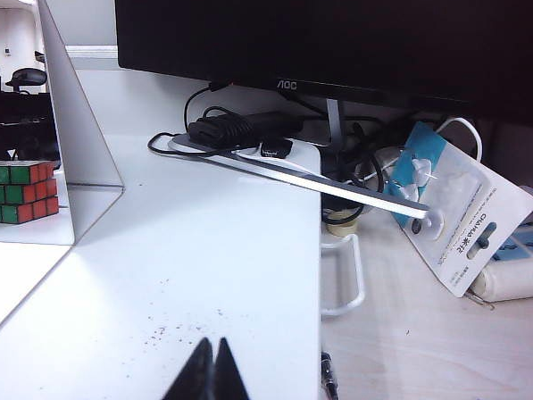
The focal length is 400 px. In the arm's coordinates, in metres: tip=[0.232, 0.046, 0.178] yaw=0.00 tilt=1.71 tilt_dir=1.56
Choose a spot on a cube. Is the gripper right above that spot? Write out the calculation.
Cube: at (10, 192)
Going straight down, the gripper lands: below the picture
Gap right in the picture ≈ -0.213 m
Gap up in the picture ≈ 0.253 m
Picture right, in the arm's axes = (cos(yaw), sin(yaw)) = (cos(0.00), sin(0.00)) = (1.000, 0.000)
Picture up, in the arm's axes = (-sin(yaw), cos(yaw)) = (0.000, 1.000)
Move = gap right × picture right + gap up × picture up = -0.213 × (1.000, 0.000) + 0.253 × (0.000, 1.000) = (-0.213, 0.253) m
Goal = tip + move = (0.232, 0.046) + (-0.213, 0.253) = (0.019, 0.299) m
Distance to move = √((-0.213)² + 0.253²) = 0.331 m
Lined up (within 0.02 m)? 0.331 ≥ 0.02, so no
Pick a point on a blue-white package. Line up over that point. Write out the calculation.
Blue-white package: at (457, 213)
Going straight down, the gripper lands: below the picture
Gap right in the picture ≈ 0.193 m
Gap up in the picture ≈ 0.270 m
Picture right, in the arm's axes = (cos(yaw), sin(yaw)) = (cos(0.00), sin(0.00)) = (1.000, 0.000)
Picture up, in the arm's axes = (-sin(yaw), cos(yaw)) = (0.000, 1.000)
Move = gap right × picture right + gap up × picture up = 0.193 × (1.000, 0.000) + 0.270 × (0.000, 1.000) = (0.193, 0.270) m
Goal = tip + move = (0.232, 0.046) + (0.193, 0.270) = (0.425, 0.316) m
Distance to move = √(0.193² + 0.270²) = 0.332 m
Already lined up (within 0.02 m)? 0.332 ≥ 0.02, so no
